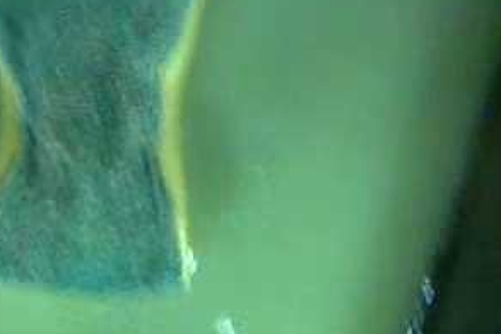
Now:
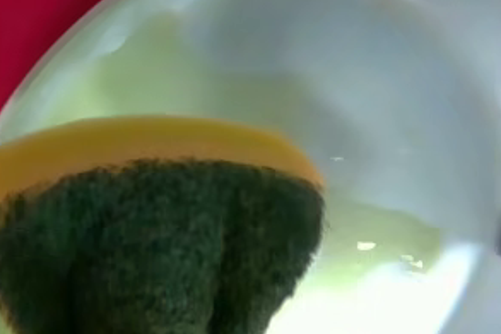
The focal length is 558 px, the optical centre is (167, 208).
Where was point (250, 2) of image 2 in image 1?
out of view
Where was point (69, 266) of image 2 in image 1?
moved
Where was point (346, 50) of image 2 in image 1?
out of view
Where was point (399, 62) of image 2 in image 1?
out of view
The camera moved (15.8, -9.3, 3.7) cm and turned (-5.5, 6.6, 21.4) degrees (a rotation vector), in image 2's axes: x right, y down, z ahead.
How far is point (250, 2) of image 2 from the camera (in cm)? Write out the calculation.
Same point in image 1: out of view, so can't triangulate
Estimated depth ≈ 13.6 cm
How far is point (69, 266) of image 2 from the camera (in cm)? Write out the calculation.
Same point in image 1: it moved, so can't triangulate
Estimated depth ≈ 8.2 cm
